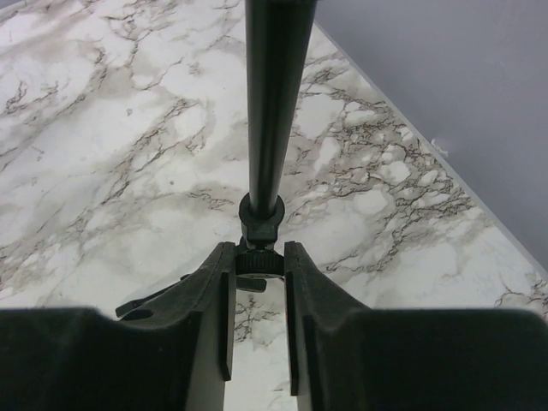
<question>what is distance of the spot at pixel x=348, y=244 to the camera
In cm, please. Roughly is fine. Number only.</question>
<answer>30</answer>
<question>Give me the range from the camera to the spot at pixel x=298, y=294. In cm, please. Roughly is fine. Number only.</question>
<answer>9</answer>
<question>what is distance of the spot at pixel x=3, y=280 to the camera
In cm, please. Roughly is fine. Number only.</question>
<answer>27</answer>
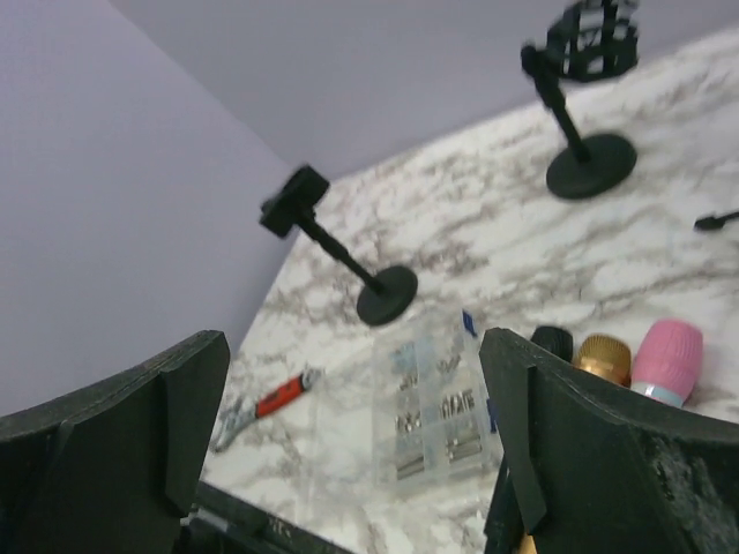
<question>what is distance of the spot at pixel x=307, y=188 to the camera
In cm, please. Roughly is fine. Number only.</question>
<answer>56</answer>
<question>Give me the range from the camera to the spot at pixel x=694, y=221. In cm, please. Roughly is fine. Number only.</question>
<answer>45</answer>
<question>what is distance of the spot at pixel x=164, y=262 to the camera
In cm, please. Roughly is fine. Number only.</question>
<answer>89</answer>
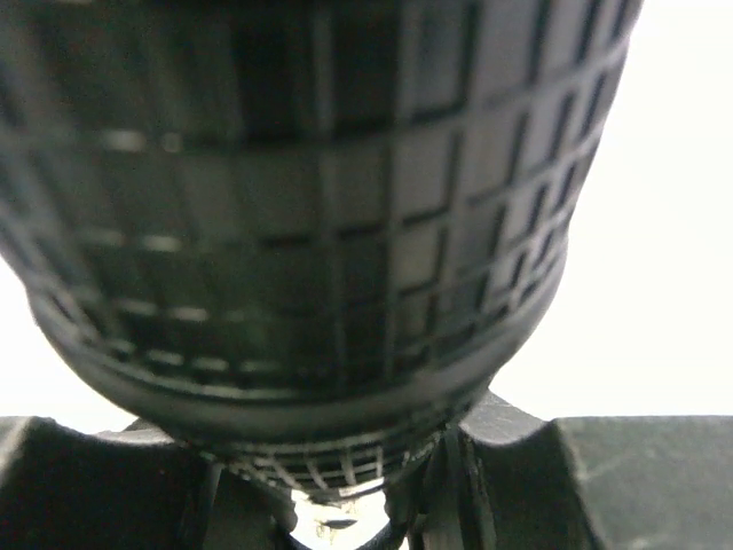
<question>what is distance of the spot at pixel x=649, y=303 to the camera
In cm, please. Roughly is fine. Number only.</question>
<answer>41</answer>
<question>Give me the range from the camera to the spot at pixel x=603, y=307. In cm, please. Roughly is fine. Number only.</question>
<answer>45</answer>
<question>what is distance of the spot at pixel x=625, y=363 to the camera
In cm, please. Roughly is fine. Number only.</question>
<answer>46</answer>
